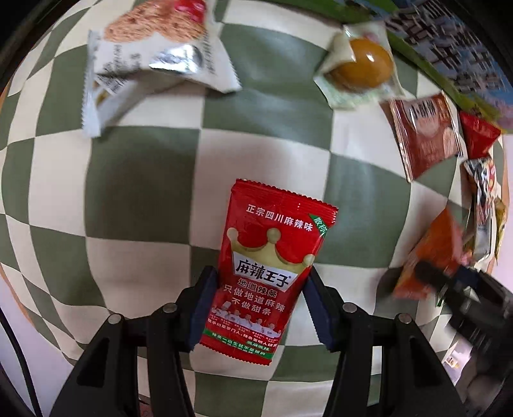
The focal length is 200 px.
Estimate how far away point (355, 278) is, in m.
0.133
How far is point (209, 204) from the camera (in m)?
0.114
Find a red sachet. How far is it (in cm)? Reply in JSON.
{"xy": [275, 230], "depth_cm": 9.3}
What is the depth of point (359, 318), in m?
0.061
